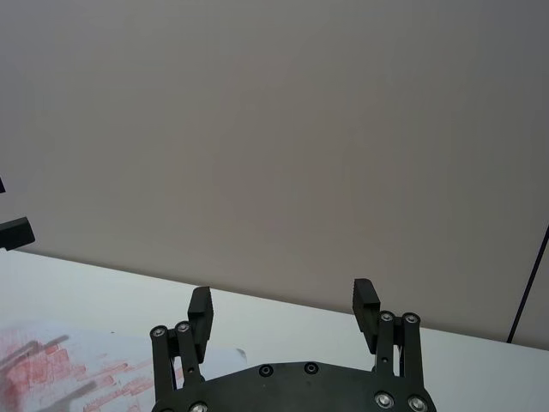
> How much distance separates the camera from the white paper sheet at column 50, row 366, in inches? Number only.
13.5
